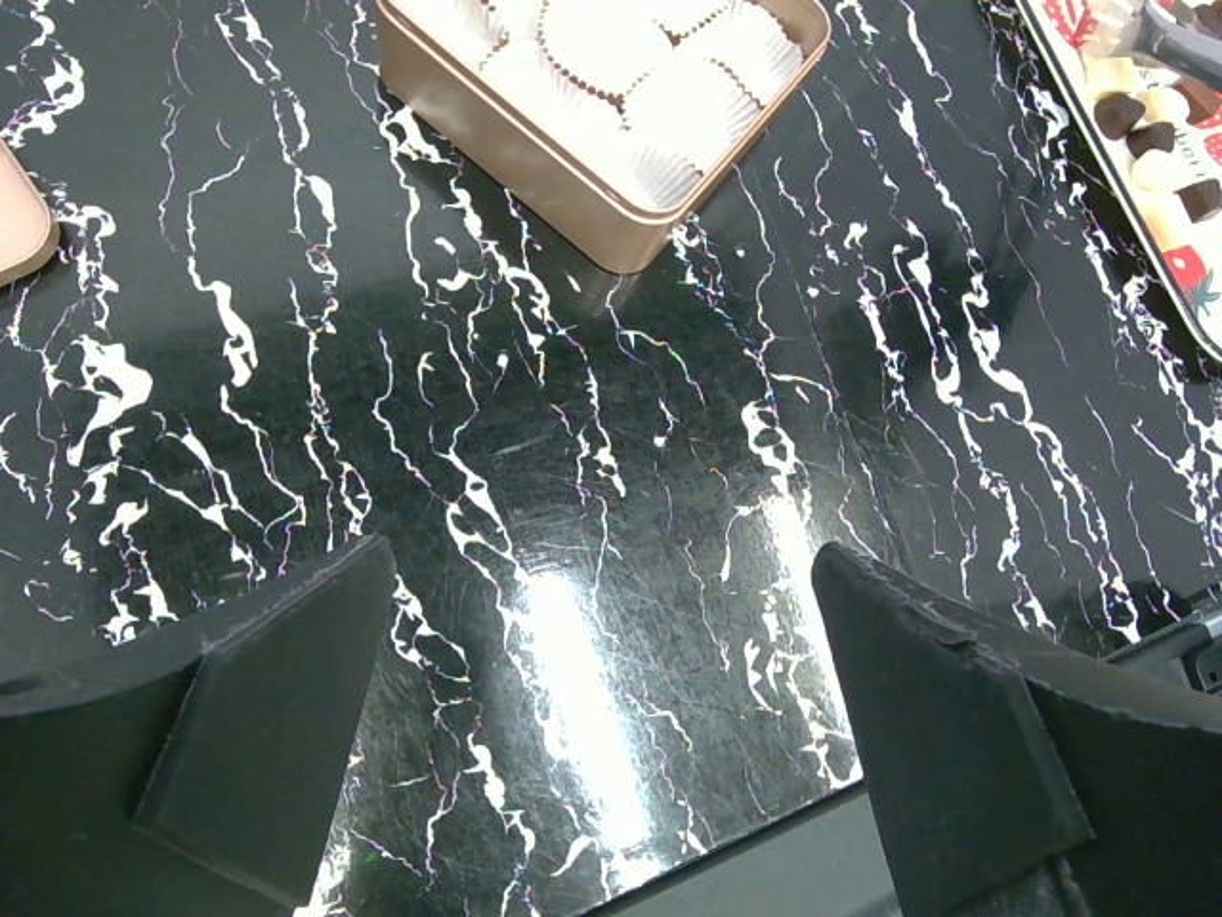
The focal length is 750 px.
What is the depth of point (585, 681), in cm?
35.3
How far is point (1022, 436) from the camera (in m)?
0.452
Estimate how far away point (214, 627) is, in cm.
9.3
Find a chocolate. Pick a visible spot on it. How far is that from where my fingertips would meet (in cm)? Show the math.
Where the fingertips would meet: at (604, 562), depth ≈ 14.9 cm
Chocolate: at (1117, 109), depth ≈ 52.2 cm
Ahead = object depth - fingertip depth = 52.2 - 14.9 = 37.3 cm
Right of the fingertips ≈ 35.9 cm
Down from the fingertips ≈ -27.1 cm
Straight-line distance = √(ahead² + right² + down²) = √(37.3² + 35.9² + (-27.1)²) = 58.4 cm
